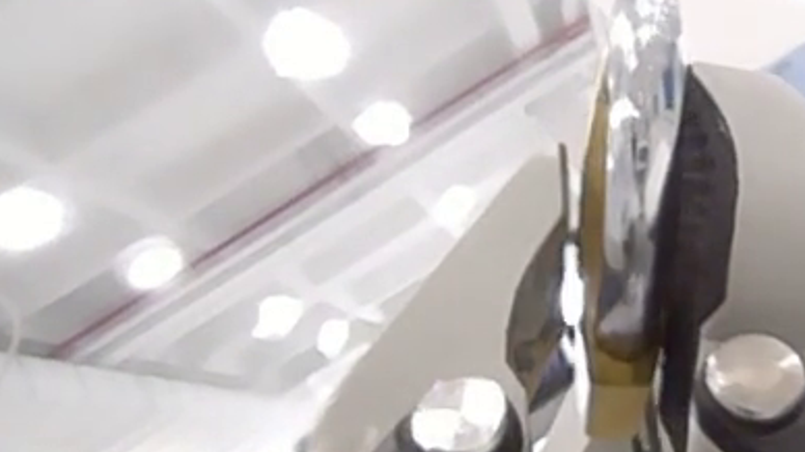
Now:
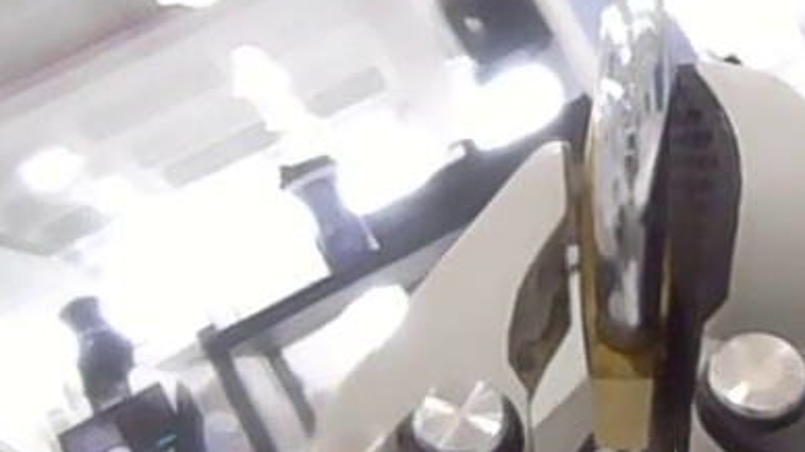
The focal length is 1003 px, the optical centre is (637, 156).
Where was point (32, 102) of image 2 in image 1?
[259, 253]
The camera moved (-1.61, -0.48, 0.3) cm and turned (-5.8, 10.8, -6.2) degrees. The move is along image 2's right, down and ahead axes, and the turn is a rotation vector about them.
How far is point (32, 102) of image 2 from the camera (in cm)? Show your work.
Same point in image 1: (259, 253)
Lens distortion: too large to triangulate
Depth by eye ≈ 464.8 cm
